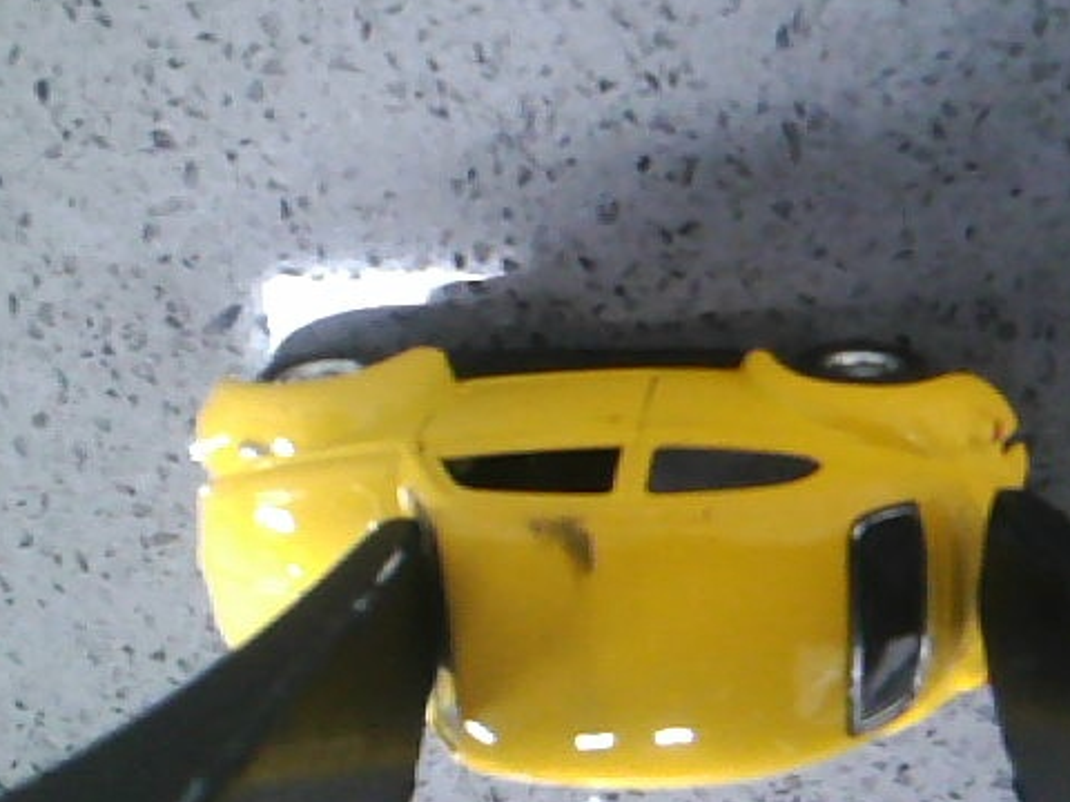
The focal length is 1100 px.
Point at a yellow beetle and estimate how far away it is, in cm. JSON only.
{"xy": [712, 558], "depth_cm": 10.8}
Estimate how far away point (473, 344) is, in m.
0.146
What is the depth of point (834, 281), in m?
0.142
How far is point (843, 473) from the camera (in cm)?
11.4
